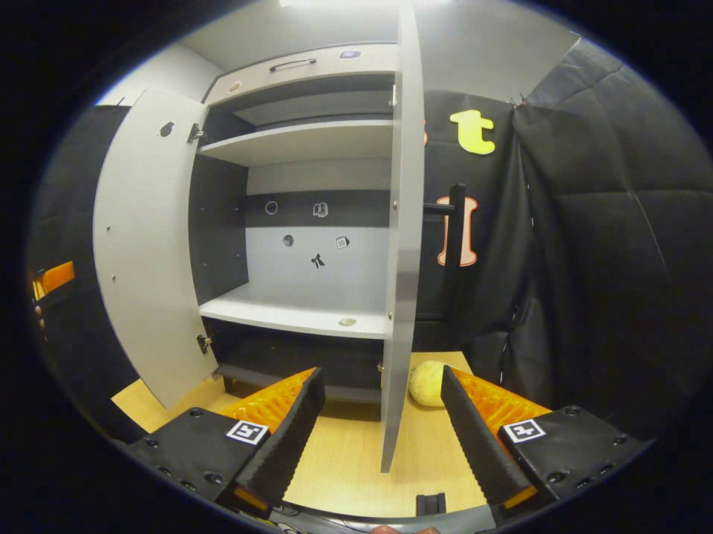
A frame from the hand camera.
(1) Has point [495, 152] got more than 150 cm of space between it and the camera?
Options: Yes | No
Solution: No
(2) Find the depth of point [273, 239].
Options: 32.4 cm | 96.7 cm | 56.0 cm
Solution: 56.0 cm
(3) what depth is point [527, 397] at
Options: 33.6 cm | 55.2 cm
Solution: 55.2 cm
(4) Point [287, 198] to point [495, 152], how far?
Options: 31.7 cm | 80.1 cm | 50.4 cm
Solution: 80.1 cm
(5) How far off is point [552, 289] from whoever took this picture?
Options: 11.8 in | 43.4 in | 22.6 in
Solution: 22.6 in
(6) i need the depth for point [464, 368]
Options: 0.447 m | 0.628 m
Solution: 0.628 m
